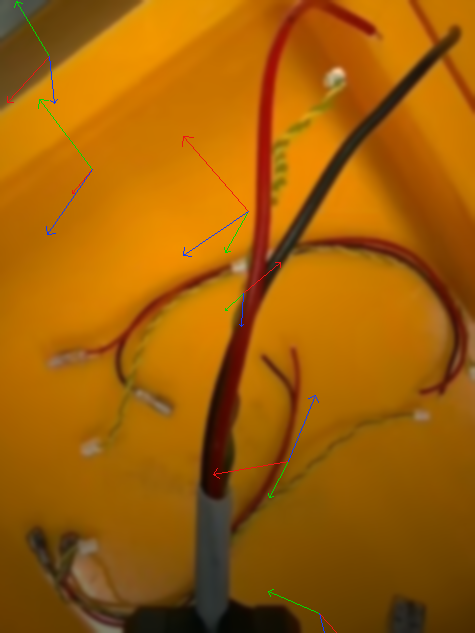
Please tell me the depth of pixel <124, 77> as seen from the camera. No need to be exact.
8 inches
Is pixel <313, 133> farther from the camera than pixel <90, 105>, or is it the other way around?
Pixel <313, 133>
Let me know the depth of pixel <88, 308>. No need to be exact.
12 inches
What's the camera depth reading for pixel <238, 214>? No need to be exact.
11 inches
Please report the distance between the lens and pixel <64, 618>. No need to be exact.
14 inches
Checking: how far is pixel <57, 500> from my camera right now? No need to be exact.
13 inches
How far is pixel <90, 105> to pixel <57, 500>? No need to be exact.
7 inches
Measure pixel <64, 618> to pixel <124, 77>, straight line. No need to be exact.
10 inches
